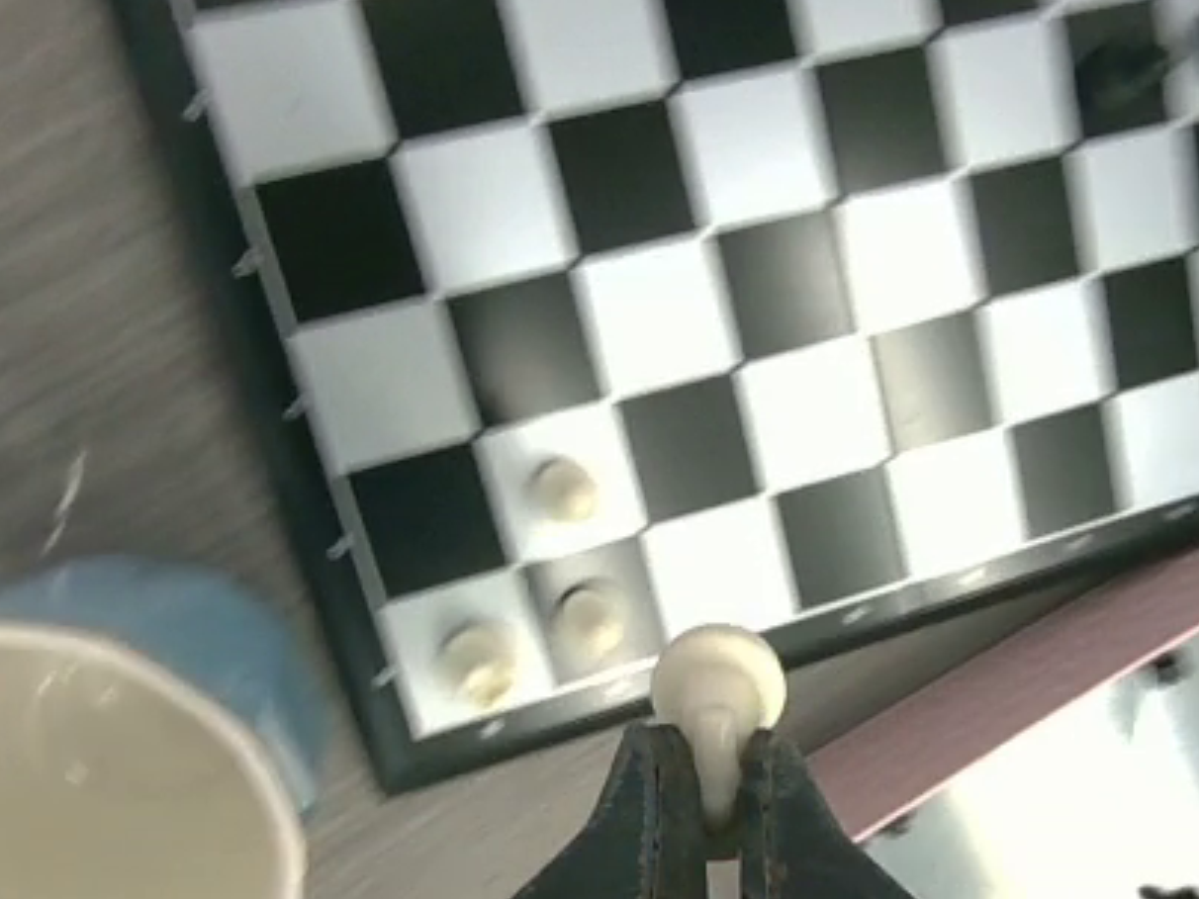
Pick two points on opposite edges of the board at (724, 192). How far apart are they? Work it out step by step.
Real span ≈ 24.1 cm
Opposite edges: (236, 342), (1198, 47)
Apparent span = sqrt((1198 - 236)^2 + (342 - 47)^2) = 1006 px
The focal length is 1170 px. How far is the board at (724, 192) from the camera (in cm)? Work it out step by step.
Distance = focal length * real span / apparent span = 1170 * 24.1 / 1006 = 28.0 cm
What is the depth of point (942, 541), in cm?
30.1
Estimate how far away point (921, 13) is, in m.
0.270
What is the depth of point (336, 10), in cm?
24.0
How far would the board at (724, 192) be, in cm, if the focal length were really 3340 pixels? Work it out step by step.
Distance = focal length * real span / apparent span = 3340 * 24.1 / 1006 = 80.0 cm
